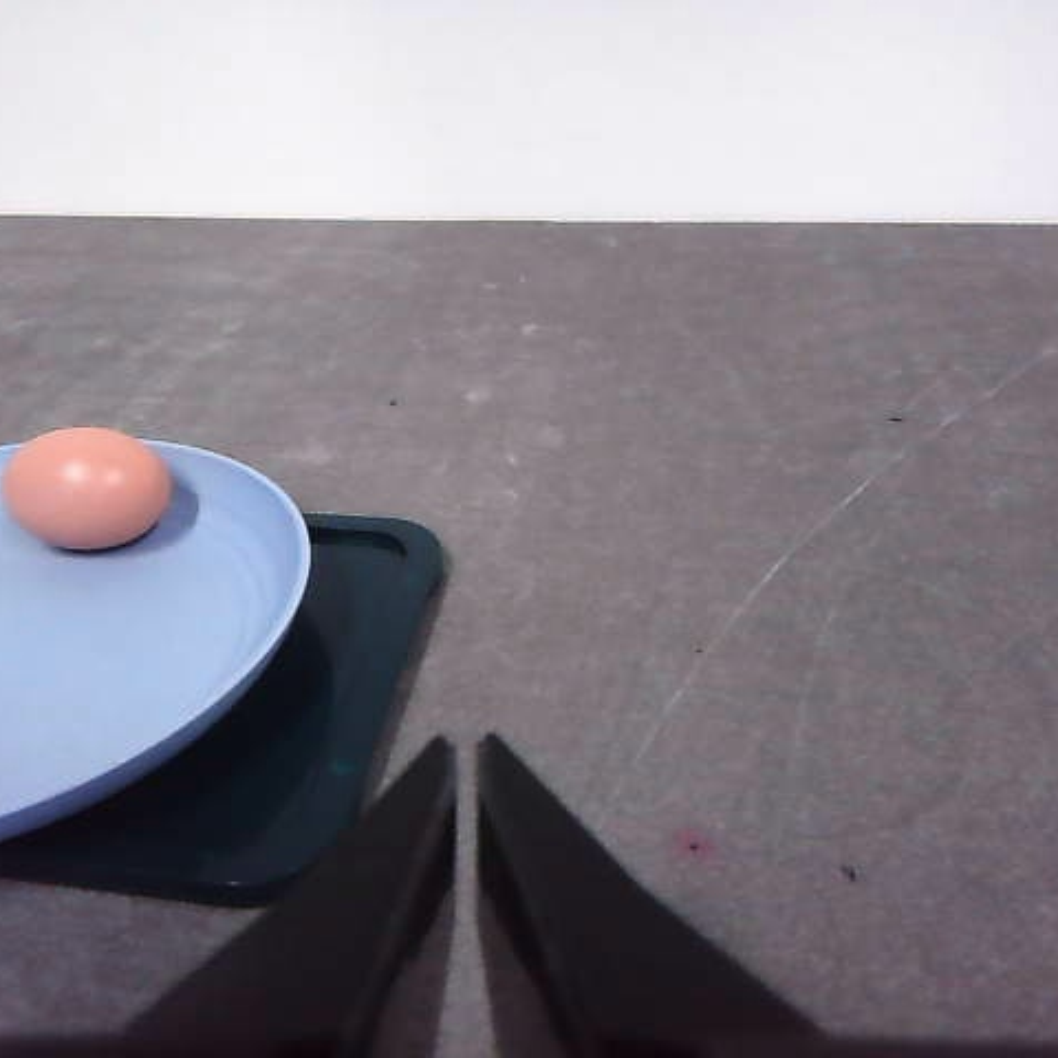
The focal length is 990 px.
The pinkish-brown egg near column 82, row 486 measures 56 mm across.
